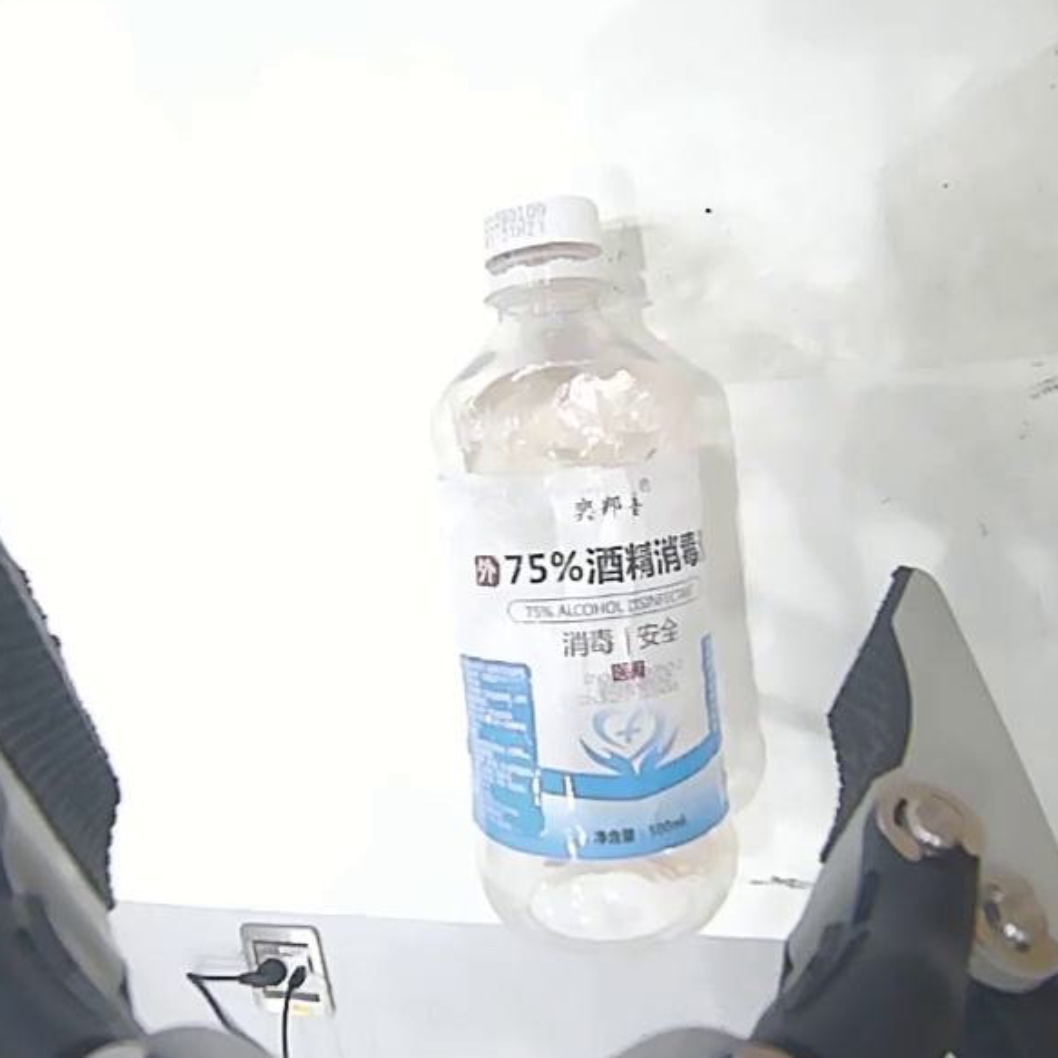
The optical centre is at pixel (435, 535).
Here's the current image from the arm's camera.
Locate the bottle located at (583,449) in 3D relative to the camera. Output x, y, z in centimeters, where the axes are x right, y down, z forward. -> (2.9, -1.9, 19.1)
